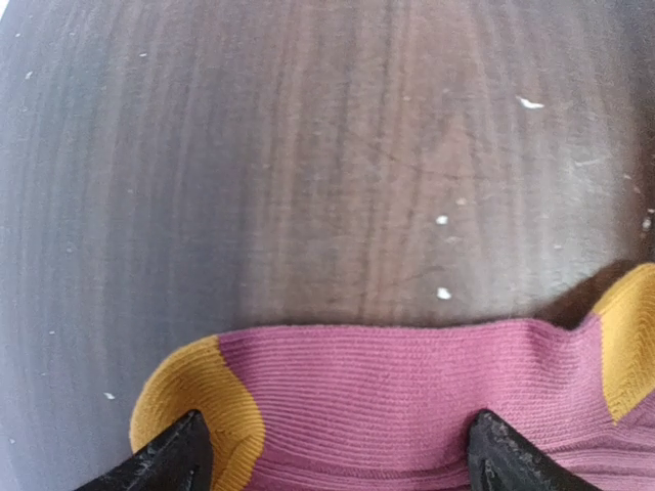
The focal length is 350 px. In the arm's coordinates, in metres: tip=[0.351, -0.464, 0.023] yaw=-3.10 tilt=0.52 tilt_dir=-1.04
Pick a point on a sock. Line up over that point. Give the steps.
Sock: at (349, 408)
Where the gripper would land: (340, 433)
Error right in the image: about 0.002 m
Error up in the image: about 0.008 m
Image right, in the arm's axes = (cos(yaw), sin(yaw)) = (cos(-3.10), sin(-3.10)) = (-0.999, -0.042)
Image up, in the arm's axes = (-sin(yaw), cos(yaw)) = (0.042, -0.999)
Move = error right * image right + error up * image up = 0.002 * (-0.999, -0.042) + 0.008 * (0.042, -0.999) = (-0.002, -0.008) m
Target = tip + move = (0.351, -0.464) + (-0.002, -0.008) = (0.349, -0.472) m
Distance to move = sqrt((-0.002)^2 + (-0.008)^2) = 0.008 m
Lined up to begin with (within 0.02 m)? 0.008 < 0.02, so yes
